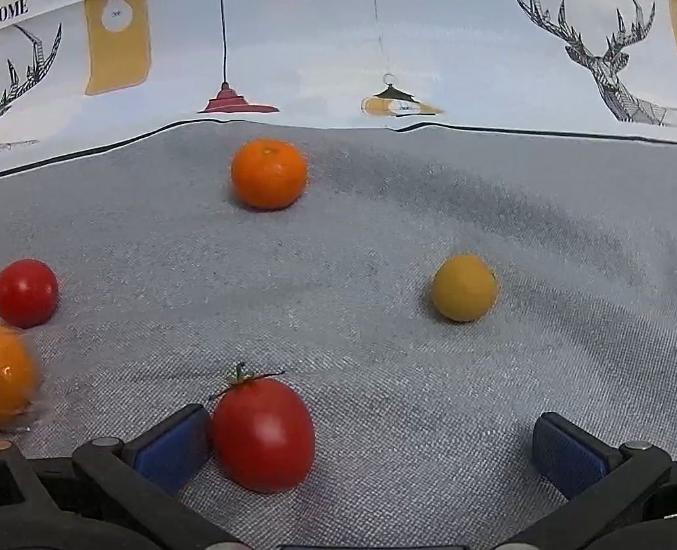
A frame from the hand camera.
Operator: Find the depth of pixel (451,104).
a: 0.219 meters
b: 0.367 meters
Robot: b
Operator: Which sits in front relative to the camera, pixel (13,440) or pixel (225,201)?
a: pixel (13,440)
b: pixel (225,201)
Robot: a
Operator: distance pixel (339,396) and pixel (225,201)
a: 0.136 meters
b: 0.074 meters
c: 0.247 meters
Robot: a
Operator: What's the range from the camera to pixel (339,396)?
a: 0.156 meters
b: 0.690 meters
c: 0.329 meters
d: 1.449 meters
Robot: a
